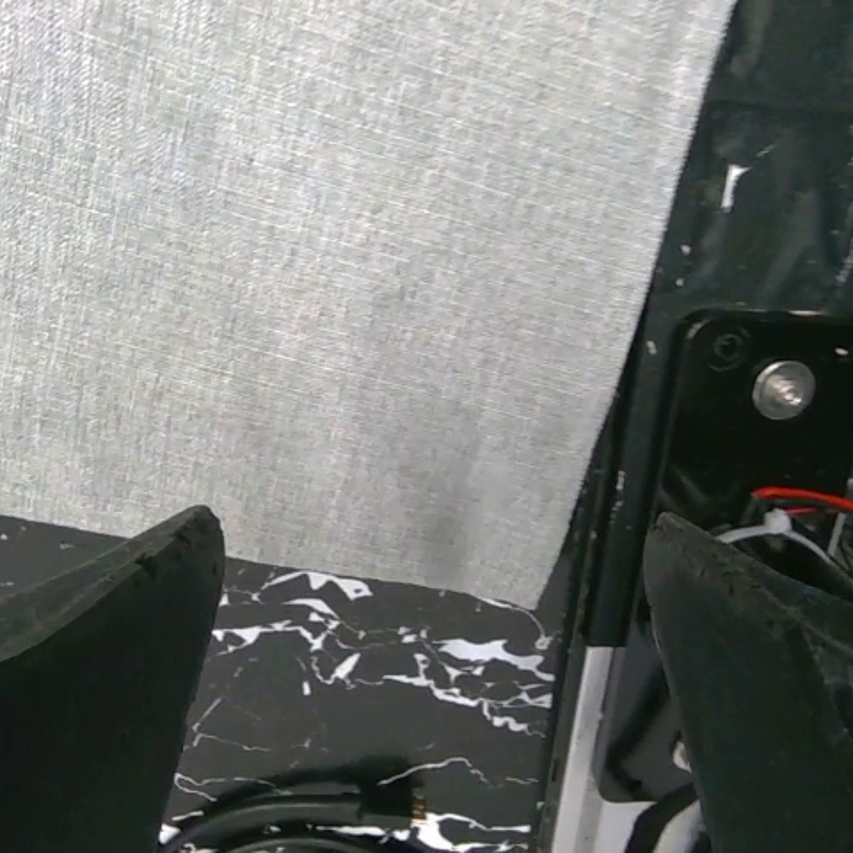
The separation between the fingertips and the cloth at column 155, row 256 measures 12.1 cm.
